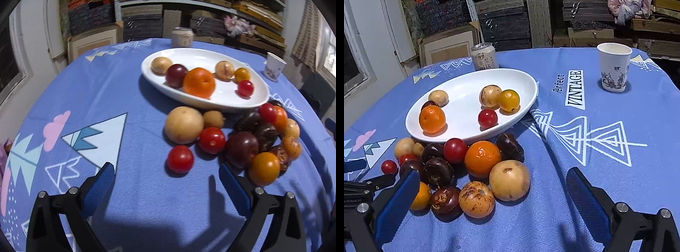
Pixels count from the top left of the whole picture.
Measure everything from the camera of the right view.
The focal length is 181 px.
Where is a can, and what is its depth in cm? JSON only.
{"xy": [482, 55], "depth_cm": 42.7}
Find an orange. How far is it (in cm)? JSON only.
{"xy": [432, 119], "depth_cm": 28.3}
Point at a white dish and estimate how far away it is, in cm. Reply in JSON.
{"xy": [521, 100], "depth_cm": 32.2}
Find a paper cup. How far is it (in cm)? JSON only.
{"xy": [614, 71], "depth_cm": 26.9}
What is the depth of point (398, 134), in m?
0.352
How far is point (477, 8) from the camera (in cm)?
125.8
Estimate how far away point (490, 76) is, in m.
0.421
